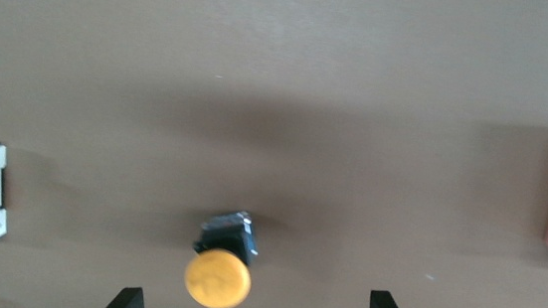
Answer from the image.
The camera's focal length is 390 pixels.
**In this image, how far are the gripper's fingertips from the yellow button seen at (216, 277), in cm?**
Around 7.7 cm, I'd say.

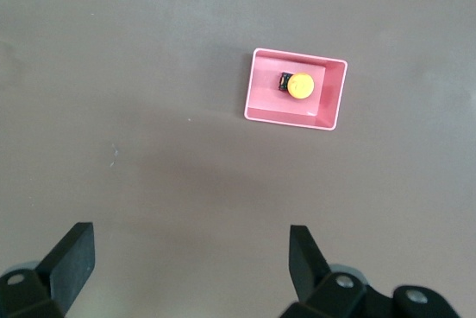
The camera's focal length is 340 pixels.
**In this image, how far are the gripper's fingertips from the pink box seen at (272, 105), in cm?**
Around 43.6 cm, I'd say.

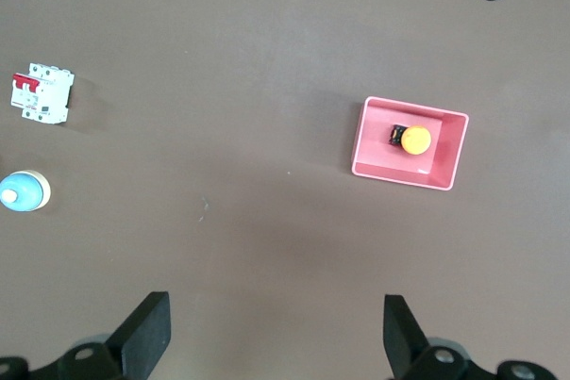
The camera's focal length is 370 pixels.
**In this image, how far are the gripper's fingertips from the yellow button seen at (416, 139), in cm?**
Around 37.6 cm, I'd say.

